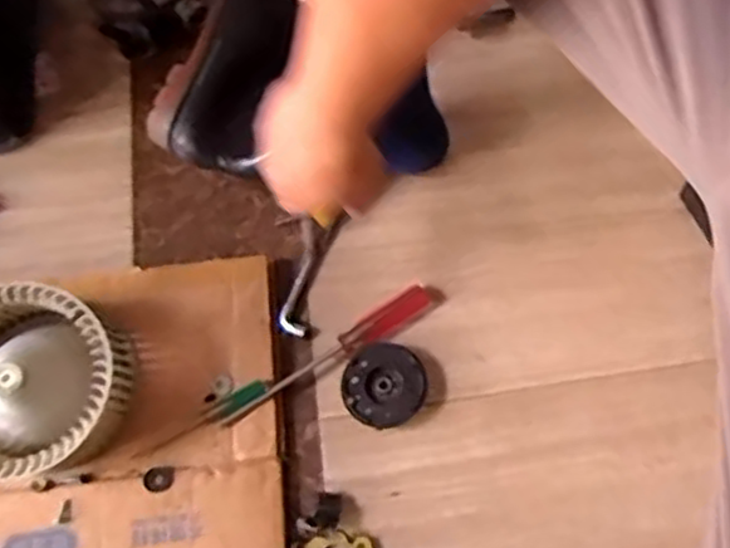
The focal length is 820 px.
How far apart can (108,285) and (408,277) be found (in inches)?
10.05

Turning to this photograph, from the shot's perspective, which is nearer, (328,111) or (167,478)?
(328,111)

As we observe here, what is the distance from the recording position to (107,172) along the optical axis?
80.3 centimetres

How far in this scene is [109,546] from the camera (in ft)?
2.249

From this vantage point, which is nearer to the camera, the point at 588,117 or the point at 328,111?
the point at 328,111

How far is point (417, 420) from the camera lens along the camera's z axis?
69.7 centimetres

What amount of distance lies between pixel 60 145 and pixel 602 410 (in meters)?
0.554

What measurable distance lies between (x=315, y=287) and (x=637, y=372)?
0.290 meters

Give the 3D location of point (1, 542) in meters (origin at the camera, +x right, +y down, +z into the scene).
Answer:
(-0.277, 0.208, 0.699)

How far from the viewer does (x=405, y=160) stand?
2.416 feet

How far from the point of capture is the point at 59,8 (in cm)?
85.7

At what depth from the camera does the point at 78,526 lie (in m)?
0.694

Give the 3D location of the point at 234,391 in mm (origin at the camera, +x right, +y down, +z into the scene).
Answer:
(-104, 97, 708)

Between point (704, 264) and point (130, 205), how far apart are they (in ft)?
1.719

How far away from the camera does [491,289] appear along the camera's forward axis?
2.372 feet

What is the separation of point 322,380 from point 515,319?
175 mm

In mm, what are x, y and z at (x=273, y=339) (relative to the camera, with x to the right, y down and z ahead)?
(-74, 56, 720)

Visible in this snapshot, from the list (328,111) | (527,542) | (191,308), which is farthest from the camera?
(191,308)

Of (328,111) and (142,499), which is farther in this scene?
(142,499)

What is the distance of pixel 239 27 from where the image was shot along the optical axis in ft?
2.387

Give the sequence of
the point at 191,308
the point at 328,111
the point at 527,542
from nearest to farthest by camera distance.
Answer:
the point at 328,111 → the point at 527,542 → the point at 191,308

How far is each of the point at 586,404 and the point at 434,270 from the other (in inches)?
7.01

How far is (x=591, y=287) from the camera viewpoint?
708mm
